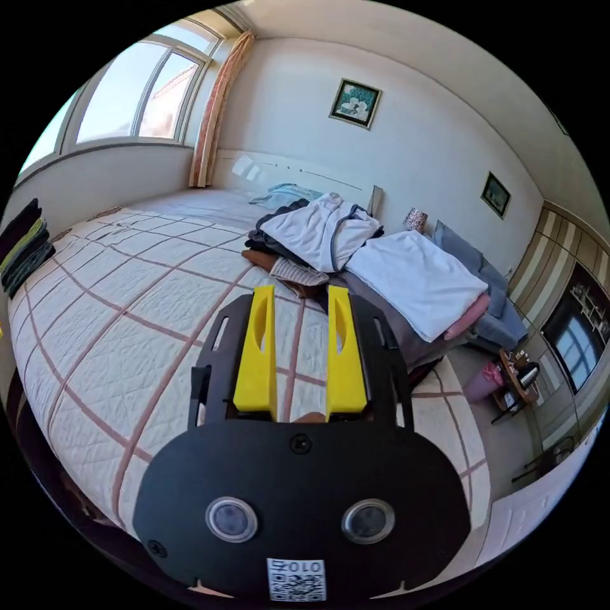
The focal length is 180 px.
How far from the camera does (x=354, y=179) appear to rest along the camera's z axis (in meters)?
1.643

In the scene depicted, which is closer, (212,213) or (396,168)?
(212,213)

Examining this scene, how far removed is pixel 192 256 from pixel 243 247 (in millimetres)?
210

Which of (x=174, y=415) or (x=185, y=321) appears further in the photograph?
(x=185, y=321)

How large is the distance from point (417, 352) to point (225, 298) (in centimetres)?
41.6

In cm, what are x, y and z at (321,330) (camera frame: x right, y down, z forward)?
(3.8, 4.5, 42.1)

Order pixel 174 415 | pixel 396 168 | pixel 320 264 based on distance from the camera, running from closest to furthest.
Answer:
pixel 174 415
pixel 320 264
pixel 396 168

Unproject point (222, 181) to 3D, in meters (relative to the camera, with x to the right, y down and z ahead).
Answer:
(-1.035, -1.596, 1.718)

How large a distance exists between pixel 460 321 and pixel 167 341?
0.517m

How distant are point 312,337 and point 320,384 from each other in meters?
0.115

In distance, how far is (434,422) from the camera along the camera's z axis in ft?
0.914

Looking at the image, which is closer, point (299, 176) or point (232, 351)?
point (232, 351)

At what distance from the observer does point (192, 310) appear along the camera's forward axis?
341mm

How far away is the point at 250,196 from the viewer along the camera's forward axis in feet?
5.392

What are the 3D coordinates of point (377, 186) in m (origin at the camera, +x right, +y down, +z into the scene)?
(0.816, -1.410, 1.641)

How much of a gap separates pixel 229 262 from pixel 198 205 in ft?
3.129

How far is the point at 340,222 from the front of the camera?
0.447m

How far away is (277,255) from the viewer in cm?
51.4

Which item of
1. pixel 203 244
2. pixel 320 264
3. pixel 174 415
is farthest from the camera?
pixel 203 244

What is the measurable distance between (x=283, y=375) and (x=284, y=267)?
0.289 m

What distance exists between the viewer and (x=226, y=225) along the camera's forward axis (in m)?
0.814

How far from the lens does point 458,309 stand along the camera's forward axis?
235mm

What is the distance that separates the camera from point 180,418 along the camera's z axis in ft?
0.607
